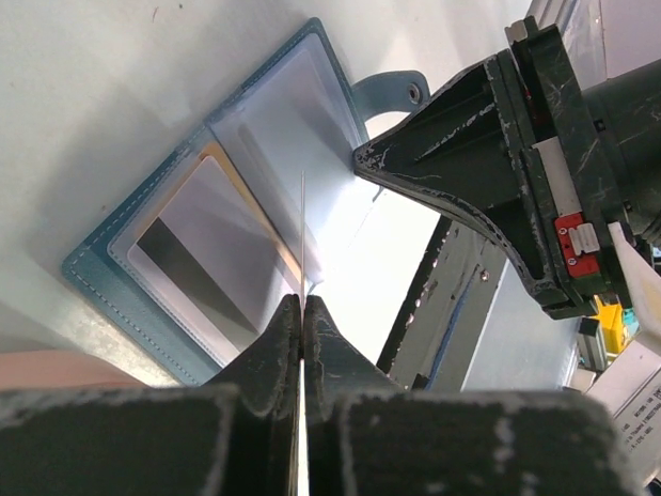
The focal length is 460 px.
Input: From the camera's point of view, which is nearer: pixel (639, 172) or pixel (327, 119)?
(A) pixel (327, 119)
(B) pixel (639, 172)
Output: B
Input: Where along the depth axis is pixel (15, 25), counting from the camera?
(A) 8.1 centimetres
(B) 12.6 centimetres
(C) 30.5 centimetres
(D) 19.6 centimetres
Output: B
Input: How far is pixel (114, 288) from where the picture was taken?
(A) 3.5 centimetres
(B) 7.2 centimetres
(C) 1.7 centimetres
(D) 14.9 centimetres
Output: D
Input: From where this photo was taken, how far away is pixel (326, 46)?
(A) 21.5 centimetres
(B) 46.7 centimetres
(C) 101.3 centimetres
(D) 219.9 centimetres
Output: A
